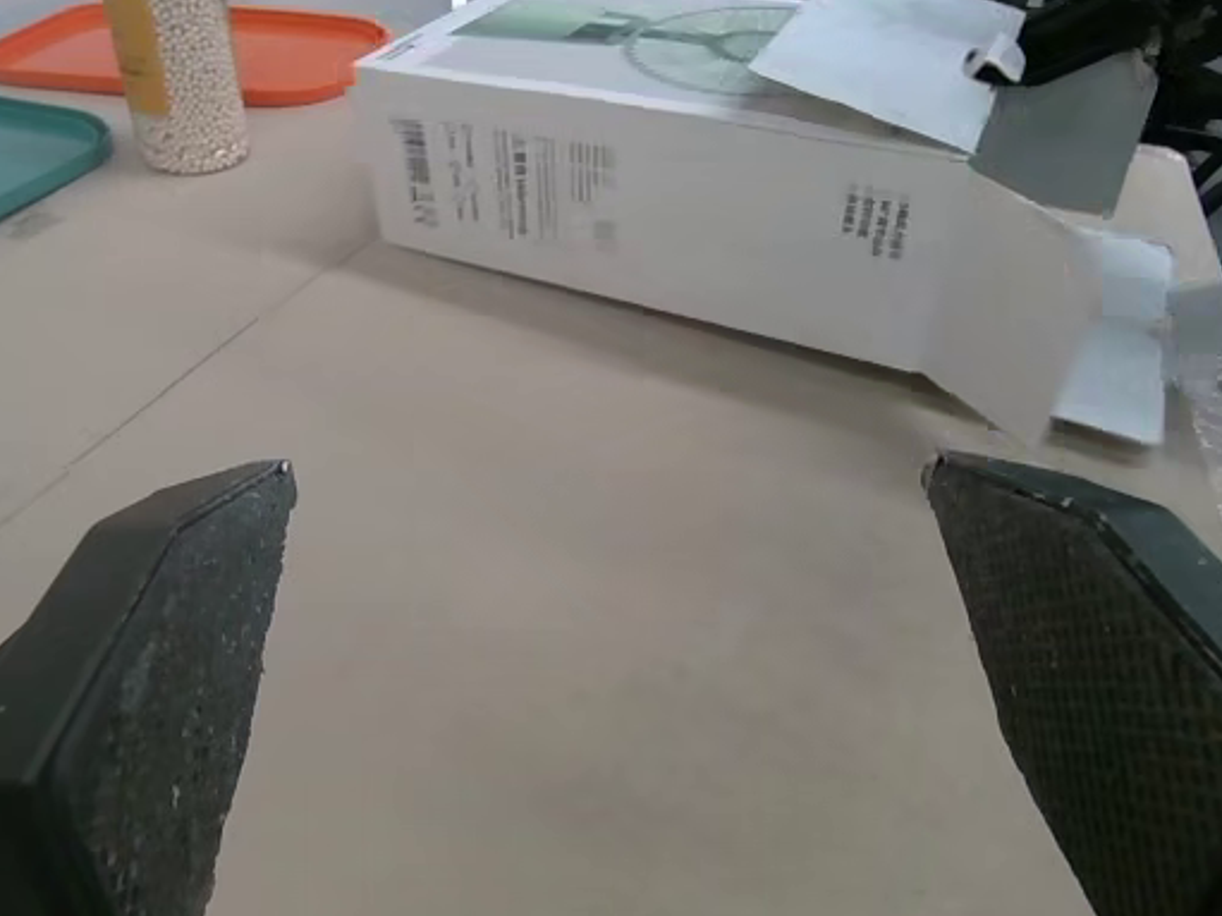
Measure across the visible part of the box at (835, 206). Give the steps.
Physical span: about 27.8 cm
Opposite edges: (363, 126), (1101, 252)
Apparent span = sqrt((1101 - 363)^2 + (252 - 126)^2) = 749 px
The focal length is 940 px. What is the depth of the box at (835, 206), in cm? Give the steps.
Distance from the camera = focal length * physical span / apparent span = 940 * 27.8 / 749 = 34.9 cm
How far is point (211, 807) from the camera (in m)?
0.07
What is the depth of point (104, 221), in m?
0.43
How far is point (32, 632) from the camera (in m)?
0.06
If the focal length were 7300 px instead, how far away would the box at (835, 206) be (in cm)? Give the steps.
Distance from the camera = focal length * physical span / apparent span = 7300 * 27.8 / 749 = 270.9 cm
